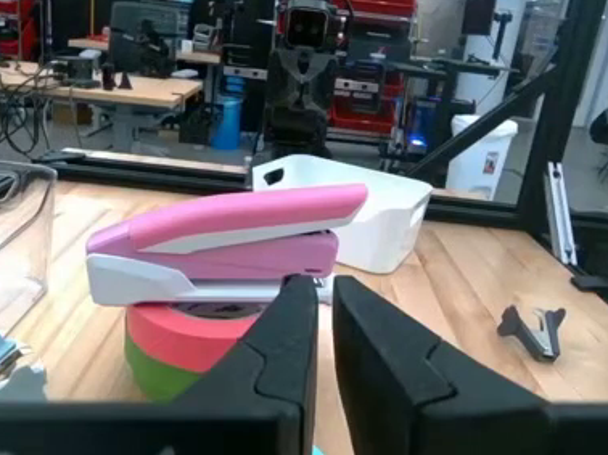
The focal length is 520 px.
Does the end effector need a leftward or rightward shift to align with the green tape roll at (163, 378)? left
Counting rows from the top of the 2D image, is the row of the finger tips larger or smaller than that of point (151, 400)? The row number is smaller for the finger tips.
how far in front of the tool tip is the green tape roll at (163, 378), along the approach About 169 millimetres along the axis.
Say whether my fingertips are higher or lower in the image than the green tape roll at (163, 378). In the image, the fingertips appear higher than the green tape roll at (163, 378).
